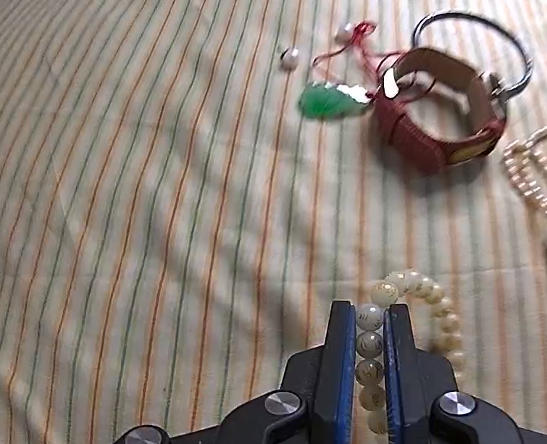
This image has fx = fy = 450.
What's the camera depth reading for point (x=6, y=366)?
From the lens, point (x=6, y=366) is about 14.7 centimetres away.
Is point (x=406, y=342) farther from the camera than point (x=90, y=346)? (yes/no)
no
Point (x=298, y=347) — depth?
The estimated depth of point (x=298, y=347) from the camera is 15.3 centimetres.
